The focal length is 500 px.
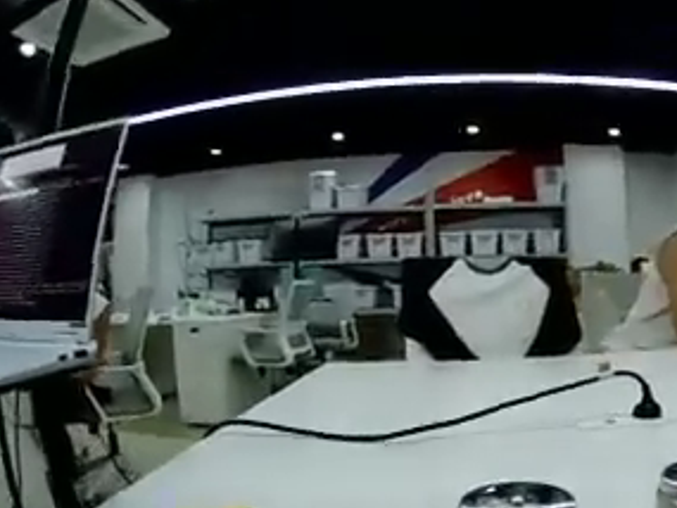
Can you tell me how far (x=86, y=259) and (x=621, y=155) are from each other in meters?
5.543

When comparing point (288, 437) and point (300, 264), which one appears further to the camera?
point (300, 264)

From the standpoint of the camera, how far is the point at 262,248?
18.596 feet

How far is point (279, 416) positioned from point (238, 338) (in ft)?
9.535

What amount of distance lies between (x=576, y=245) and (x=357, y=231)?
7.641ft

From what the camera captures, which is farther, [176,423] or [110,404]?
[176,423]

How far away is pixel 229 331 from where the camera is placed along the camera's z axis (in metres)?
3.465

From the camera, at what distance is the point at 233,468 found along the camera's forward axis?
45.5cm

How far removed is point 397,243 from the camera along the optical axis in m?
5.254

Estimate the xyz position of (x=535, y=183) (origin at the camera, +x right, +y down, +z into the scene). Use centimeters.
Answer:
(206.2, -77.4, 498.6)

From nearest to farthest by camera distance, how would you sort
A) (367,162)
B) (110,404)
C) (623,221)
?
(110,404) < (623,221) < (367,162)

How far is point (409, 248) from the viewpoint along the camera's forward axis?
5.210m

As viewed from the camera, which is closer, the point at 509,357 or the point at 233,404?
the point at 509,357

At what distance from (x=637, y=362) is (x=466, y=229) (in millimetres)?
4304

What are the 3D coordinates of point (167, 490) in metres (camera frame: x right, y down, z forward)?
(-0.169, 0.197, 0.396)

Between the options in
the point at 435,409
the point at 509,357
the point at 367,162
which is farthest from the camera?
the point at 367,162

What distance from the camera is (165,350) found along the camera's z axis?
11.004ft

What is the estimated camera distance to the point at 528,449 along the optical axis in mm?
442

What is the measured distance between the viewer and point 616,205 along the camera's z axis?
4700 mm

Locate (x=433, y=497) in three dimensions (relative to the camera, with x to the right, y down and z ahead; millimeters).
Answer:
(66, 193, 360)

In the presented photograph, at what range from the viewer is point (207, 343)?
11.111 ft

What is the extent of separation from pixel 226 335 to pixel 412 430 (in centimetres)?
308.4

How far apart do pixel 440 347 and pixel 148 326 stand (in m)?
2.722
